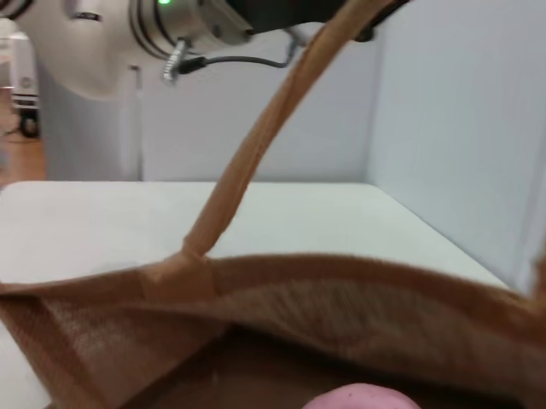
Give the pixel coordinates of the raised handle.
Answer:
(255, 144)

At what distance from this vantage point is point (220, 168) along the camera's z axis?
832 millimetres

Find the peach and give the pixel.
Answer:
(363,397)

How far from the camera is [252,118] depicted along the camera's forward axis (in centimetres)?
81.4
